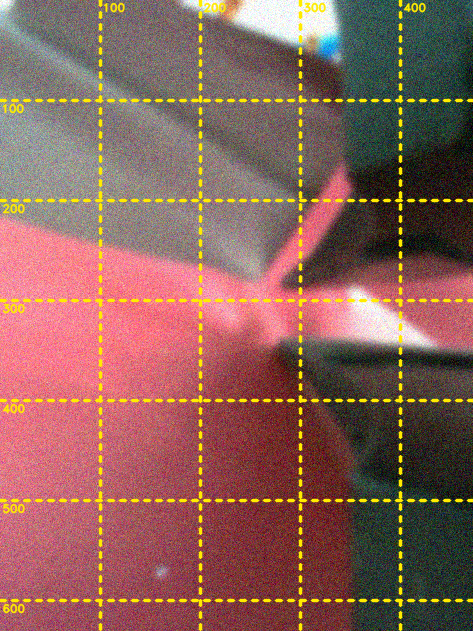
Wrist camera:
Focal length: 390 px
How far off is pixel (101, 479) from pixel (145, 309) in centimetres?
5.6

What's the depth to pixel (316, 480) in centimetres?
11.1

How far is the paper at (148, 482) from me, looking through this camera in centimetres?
8.9

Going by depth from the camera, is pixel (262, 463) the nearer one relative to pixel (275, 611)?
no

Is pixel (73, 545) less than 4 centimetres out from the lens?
no

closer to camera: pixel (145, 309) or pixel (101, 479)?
pixel (101, 479)

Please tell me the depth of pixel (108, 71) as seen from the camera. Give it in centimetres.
26.2

